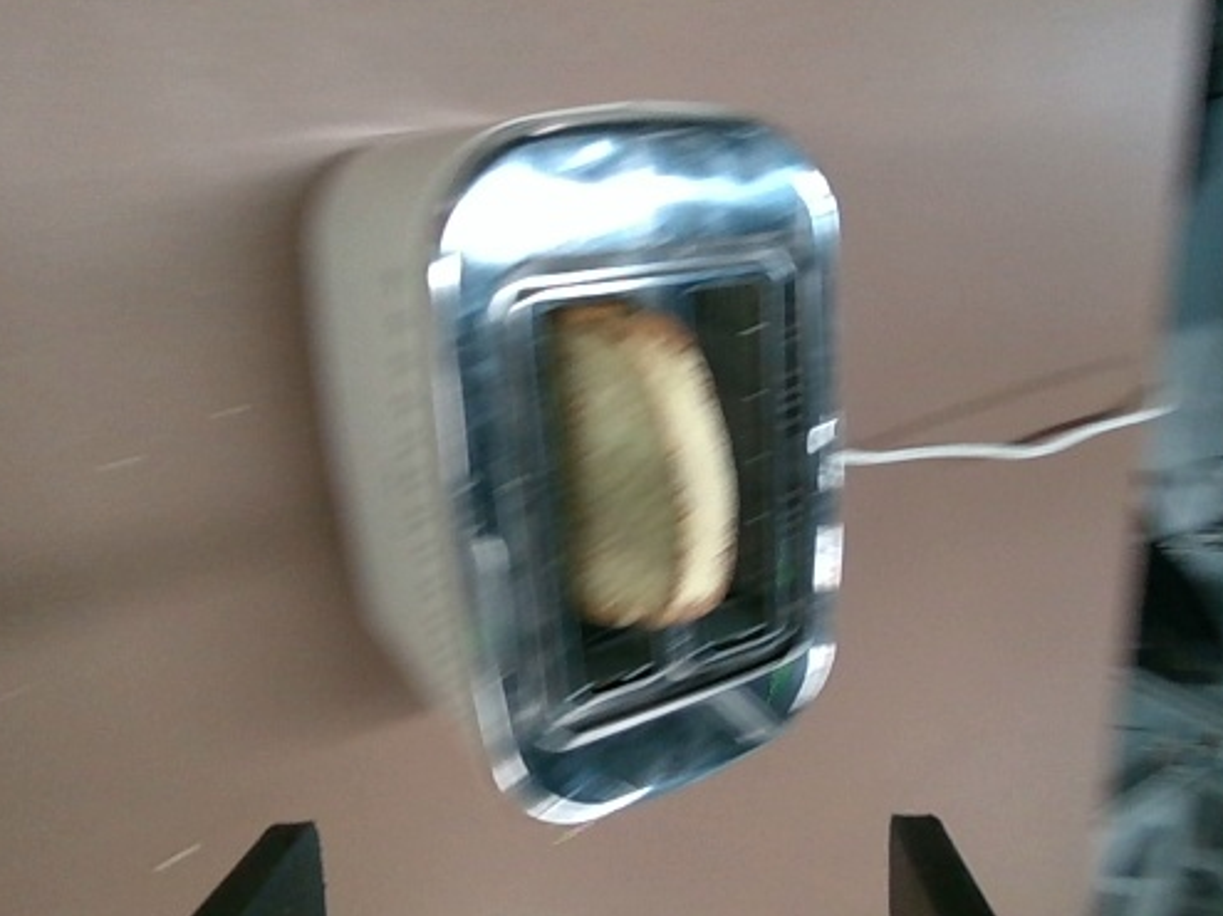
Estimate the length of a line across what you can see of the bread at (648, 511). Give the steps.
Physical size ≈ 10.7 cm
Edge pixels: (636, 306), (656, 630)
Size in the image = sqrt((656 - 636)^2 + (630 - 306)^2) = 325 px
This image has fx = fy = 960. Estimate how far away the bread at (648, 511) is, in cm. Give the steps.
Depth = focal length * physical size / size in the image = 960 * 10.7 / 325 = 31.6 cm
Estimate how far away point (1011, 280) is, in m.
0.658
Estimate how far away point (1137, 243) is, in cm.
71.8
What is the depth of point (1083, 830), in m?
0.895
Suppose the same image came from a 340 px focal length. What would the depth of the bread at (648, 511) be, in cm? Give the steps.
Depth = focal length * physical size / size in the image = 340 * 10.7 / 325 = 11.2 cm
